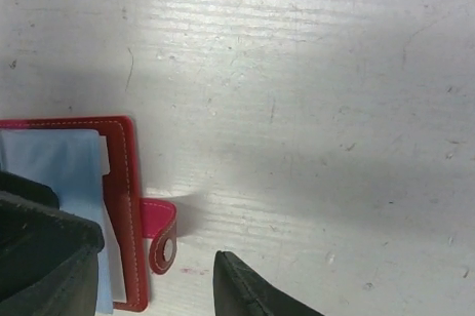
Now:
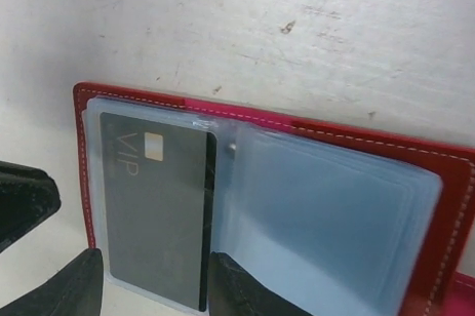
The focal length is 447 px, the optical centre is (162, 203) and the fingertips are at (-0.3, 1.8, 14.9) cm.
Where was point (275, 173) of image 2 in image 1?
[24, 158]
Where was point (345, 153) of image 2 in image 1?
[56, 133]
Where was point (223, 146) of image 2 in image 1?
out of view
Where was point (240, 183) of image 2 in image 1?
[5, 169]
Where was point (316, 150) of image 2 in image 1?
[39, 135]
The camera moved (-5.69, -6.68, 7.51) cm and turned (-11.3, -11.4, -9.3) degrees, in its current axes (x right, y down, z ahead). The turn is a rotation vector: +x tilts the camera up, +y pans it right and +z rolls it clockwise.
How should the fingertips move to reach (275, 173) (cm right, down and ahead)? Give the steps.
In image 1: (24, 158)
Lens distortion: small
Without the rotation = (24, 158) rotated by (11.3, 11.4, 9.3) degrees = (129, 55)
Shift in x = 129 - 275 = -146 px
Pixels from centre = 129 - 162 = -33 px
Depth = (focal length * move right - pixels from centre * move ahead) / shift = (447 * (-5.69) - (-33) * 7.51) / (-146) = (-2543.43 - (-247.83)) / (-146) = -2295.6 / (-146) = 15.7 cm
Right of the camera = (x - centre x) * depth / focal length = (275 - 162) * 15.7 / 447 = 4.0 cm
Down from the camera = (y - centre y) * depth / focal length = (173 - 203) * 15.7 / 447 = -1.1 cm
From the fingertips = (right, down, depth) - fingertips = (4.0, -1.1, 15.7) - (-0.3, 1.8, 14.9) = (4.3, -2.9, 0.8) cm
Would closing now pinch that exact spot? no
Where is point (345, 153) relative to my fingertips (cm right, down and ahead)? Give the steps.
In image 1: (56, 133)
Lens distortion: small
Without the rotation = (56, 133) rotated by (11.3, 11.4, 9.3) degrees = (164, 32)
Shift in x = 164 - 345 = -181 px
Pixels from centre = 164 - 162 = 2 px
Depth = (focal length * move right - pixels from centre * move ahead) / shift = (447 * (-5.69) - 2 * 7.51) / (-181) = (-2543.43 - 15.02) / (-181) = -2558.45 / (-181) = 14.1 cm
Right of the camera = (x - centre x) * depth / focal length = (345 - 162) * 14.1 / 447 = 5.8 cm
Down from the camera = (y - centre y) * depth / focal length = (153 - 203) * 14.1 / 447 = -1.6 cm
From the fingertips = (right, down, depth) - fingertips = (5.8, -1.6, 14.1) - (-0.3, 1.8, 14.9) = (6.1, -3.4, -0.8) cm
Would closing now pinch that exact spot? no
